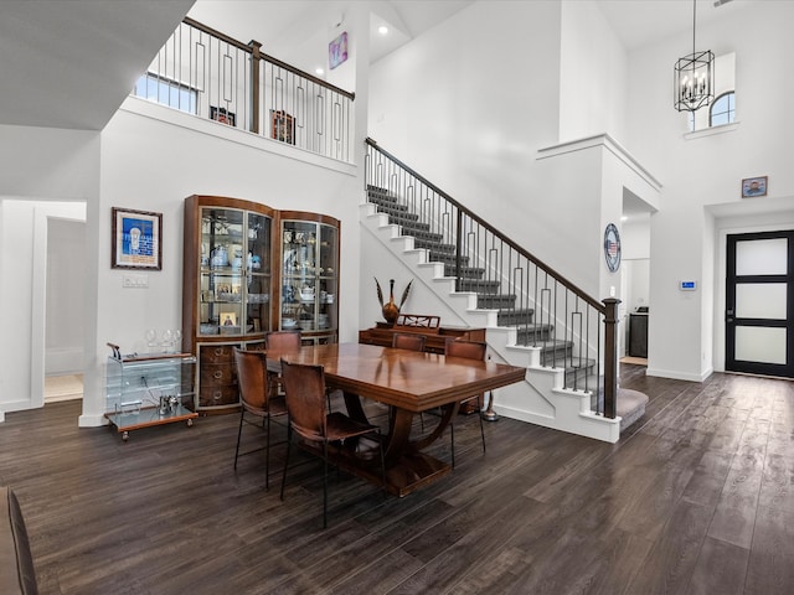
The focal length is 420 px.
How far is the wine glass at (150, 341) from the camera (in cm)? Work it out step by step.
Edge pixels: (150, 329), (150, 352)
Real size ≈ 23.3 cm
Size in pixels = 352 - 329 = 23 px
Distance = focal length × real size / size in pixels = 420 × 23.3 / 23 = 425.5 cm
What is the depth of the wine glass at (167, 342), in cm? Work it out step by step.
Edge pixels: (170, 329), (167, 353)
Real size ≈ 23.9 cm
Size in pixels = √((170 - 167)² + (353 - 329)²) = 24 px
Distance = focal length × real size / size in pixels = 420 × 23.9 / 24 = 418.2 cm
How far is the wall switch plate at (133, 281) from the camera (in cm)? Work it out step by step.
Edge pixels: (122, 282), (149, 282)
Real size ≈ 26.5 cm
Size in pixels = 149 - 122 = 27 px
Distance = focal length × real size / size in pixels = 420 × 26.5 / 27 = 412.2 cm
